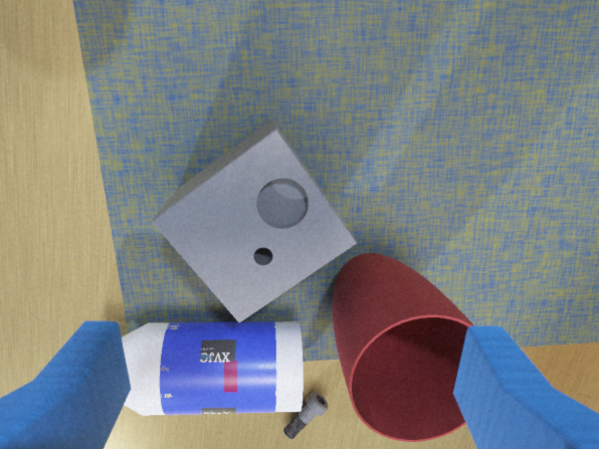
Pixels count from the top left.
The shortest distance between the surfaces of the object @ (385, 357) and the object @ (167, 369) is 2 centimetres.
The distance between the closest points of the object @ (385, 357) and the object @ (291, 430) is 6 centimetres.
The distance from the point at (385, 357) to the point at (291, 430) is 10 centimetres.
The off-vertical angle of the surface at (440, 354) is 4 degrees.
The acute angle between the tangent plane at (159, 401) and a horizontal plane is 9 degrees.
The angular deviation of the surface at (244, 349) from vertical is 35 degrees.
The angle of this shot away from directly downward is 17 degrees.
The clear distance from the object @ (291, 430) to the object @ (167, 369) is 2 centimetres.
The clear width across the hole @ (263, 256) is 1 centimetre.
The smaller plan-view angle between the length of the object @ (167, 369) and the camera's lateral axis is 2 degrees.
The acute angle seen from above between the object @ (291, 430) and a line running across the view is 50 degrees.
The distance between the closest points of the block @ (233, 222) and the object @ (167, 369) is 3 centimetres.
